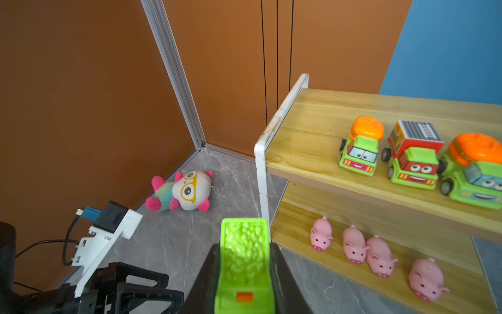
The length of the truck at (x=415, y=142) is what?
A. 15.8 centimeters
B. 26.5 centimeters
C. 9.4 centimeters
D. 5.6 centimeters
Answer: D.
